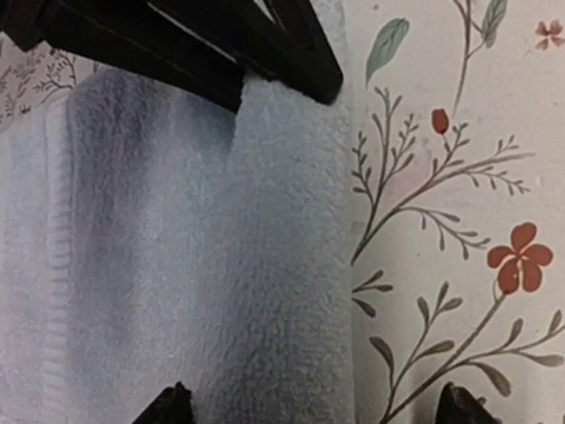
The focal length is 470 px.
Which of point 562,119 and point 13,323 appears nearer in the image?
point 562,119

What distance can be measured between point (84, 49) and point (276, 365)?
0.319 ft

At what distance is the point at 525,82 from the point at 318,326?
9.2cm

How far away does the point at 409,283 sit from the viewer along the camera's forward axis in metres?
0.130

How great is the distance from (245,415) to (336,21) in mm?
127

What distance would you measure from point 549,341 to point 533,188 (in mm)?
42

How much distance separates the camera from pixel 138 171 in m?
0.181

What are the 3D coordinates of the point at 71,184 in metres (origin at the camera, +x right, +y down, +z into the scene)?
(-0.097, -0.011, 0.201)

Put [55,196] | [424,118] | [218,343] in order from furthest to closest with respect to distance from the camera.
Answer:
[55,196], [424,118], [218,343]

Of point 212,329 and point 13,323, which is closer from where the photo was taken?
point 212,329

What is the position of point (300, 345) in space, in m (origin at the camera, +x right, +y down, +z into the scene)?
(0.004, 0.029, 0.101)

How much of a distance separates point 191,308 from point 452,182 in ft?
0.297

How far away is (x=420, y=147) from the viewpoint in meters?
0.136

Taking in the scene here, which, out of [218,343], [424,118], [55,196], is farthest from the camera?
[55,196]

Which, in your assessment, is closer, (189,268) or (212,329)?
(212,329)

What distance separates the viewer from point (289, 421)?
0.095m

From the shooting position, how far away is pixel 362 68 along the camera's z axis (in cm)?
15.3

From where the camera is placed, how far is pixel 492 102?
12.7 cm

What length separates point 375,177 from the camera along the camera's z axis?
0.468 ft

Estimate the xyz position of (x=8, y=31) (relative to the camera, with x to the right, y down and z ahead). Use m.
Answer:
(-0.083, -0.052, 0.118)

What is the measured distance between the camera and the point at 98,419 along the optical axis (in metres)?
0.170

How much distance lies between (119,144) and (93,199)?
2.6 cm

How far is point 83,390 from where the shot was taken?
17.6 centimetres
